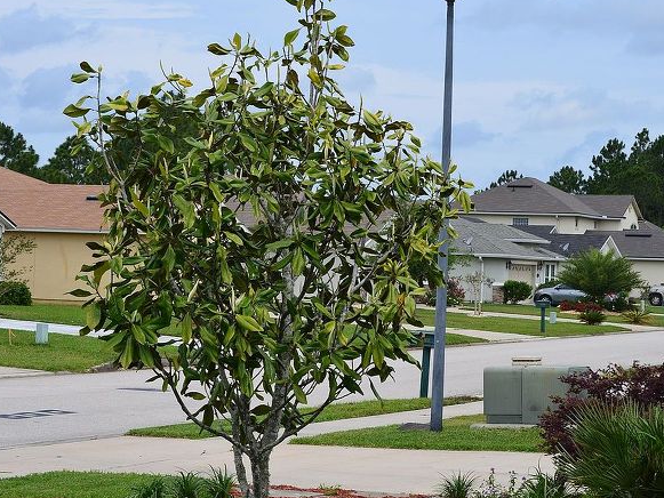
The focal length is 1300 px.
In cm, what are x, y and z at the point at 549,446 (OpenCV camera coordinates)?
(178, 161, 1065)

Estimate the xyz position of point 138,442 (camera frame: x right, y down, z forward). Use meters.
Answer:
(-2.47, 2.48, 16.55)

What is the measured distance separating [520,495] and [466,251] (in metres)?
60.1

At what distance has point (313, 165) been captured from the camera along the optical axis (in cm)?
763

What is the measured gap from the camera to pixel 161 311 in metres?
7.32

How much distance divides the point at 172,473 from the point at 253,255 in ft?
20.0

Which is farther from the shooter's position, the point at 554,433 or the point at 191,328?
the point at 554,433

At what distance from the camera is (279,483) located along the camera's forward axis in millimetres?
12540

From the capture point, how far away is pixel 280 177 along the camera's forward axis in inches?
303

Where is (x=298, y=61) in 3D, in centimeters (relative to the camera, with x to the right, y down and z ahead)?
(-22, -123, 847)

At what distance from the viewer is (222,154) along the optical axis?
7608 mm

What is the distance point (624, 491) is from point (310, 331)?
2165mm

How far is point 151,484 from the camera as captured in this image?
10575 millimetres

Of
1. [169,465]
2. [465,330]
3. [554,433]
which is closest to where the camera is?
[554,433]

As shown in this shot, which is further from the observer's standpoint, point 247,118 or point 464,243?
point 464,243

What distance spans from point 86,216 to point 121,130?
41.6m

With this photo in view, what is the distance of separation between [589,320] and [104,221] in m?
47.4

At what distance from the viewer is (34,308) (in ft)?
145

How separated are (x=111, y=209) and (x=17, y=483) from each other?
519cm

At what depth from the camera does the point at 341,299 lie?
808 cm

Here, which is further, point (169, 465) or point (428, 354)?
point (428, 354)

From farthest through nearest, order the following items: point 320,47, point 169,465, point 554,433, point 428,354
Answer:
point 428,354, point 169,465, point 554,433, point 320,47

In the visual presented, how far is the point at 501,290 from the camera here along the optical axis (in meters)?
73.9
